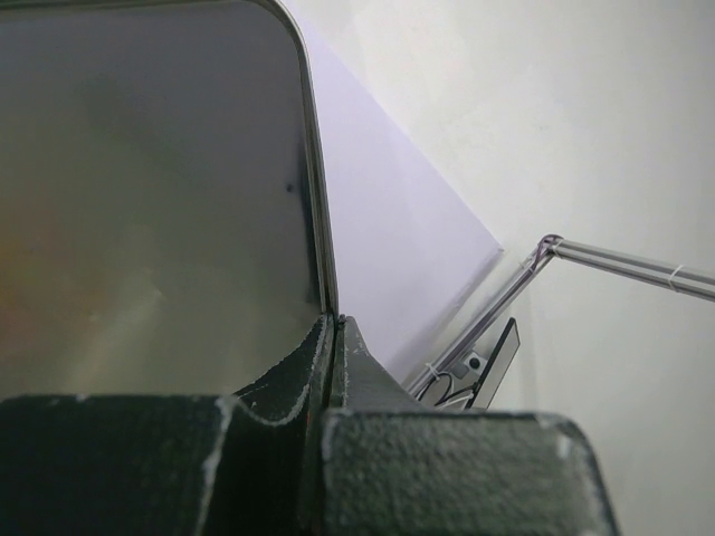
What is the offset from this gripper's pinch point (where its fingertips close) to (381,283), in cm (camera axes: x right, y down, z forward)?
(6.3, 1.0, 82.4)

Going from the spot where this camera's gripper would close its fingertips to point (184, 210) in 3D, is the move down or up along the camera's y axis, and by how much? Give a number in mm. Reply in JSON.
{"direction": "up", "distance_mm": 36}

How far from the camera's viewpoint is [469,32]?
925mm

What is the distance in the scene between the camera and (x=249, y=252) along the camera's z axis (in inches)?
5.35

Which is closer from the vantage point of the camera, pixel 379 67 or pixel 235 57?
pixel 235 57

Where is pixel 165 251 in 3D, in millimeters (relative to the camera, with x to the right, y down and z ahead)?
(-58, -6, 133)

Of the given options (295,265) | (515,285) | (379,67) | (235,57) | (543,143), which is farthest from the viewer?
(543,143)

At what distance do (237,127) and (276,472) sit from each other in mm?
98

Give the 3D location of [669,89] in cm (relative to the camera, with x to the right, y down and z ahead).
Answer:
(80.1, -46.2, 110.3)

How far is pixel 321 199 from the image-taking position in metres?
0.132

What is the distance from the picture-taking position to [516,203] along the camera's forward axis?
3.429 ft

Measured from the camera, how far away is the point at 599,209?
112.0 cm

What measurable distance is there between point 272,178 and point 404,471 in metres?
0.109

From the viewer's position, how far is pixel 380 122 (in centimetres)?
89.4

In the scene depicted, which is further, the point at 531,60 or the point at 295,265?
the point at 531,60

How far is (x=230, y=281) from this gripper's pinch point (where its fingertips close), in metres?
0.038

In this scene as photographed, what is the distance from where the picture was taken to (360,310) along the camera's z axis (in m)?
0.971

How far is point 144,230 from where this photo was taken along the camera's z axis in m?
0.131

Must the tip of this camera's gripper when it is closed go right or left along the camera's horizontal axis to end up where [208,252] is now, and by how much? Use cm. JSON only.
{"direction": "left", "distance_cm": 4.0}

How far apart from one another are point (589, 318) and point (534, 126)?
54.3 cm

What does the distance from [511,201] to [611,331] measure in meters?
0.514

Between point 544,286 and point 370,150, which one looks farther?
point 544,286

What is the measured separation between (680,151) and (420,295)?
2.692ft

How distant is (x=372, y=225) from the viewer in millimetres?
936

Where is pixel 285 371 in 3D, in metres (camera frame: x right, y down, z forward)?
(-0.015, 0.022, 0.094)

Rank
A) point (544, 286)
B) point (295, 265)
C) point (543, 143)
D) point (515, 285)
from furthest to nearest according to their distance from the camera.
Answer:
point (544, 286) > point (543, 143) > point (515, 285) > point (295, 265)

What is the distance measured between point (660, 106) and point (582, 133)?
0.809ft
